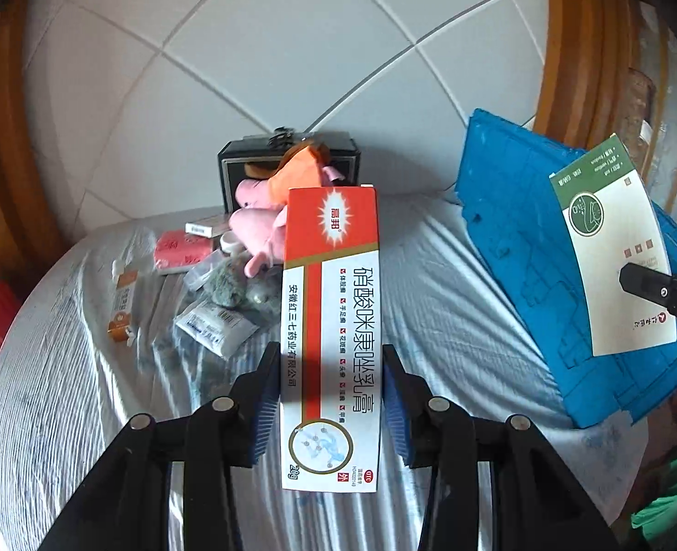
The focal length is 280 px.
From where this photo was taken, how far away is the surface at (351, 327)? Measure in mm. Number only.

113

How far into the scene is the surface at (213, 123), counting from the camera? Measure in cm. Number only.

53.3

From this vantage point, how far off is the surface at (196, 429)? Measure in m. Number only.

0.062

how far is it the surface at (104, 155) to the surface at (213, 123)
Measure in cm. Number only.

31.5

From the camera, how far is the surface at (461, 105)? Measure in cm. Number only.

61.6

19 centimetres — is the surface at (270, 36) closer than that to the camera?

no

